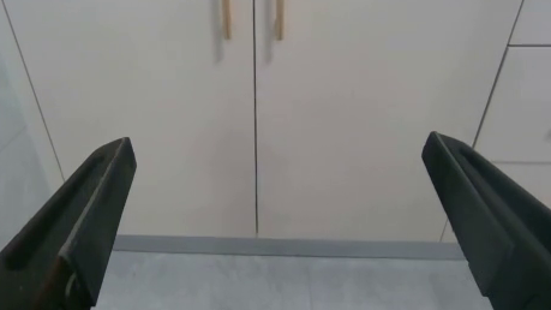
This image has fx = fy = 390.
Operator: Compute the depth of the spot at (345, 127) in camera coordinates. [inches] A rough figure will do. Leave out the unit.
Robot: 28
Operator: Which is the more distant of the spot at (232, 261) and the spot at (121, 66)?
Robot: spot at (232, 261)
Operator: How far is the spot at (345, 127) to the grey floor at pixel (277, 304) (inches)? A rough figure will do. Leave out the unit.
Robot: 16
